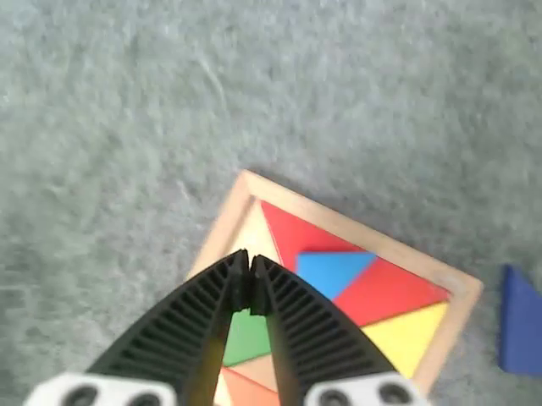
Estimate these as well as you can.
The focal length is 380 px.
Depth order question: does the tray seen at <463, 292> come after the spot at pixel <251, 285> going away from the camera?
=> Yes
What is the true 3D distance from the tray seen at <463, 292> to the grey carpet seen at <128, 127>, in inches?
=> 6.9 in
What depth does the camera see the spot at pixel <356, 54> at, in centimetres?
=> 18.3 cm
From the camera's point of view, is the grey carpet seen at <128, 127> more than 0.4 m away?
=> No
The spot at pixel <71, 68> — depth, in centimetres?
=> 19.3 cm
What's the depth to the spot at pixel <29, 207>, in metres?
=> 0.195 m
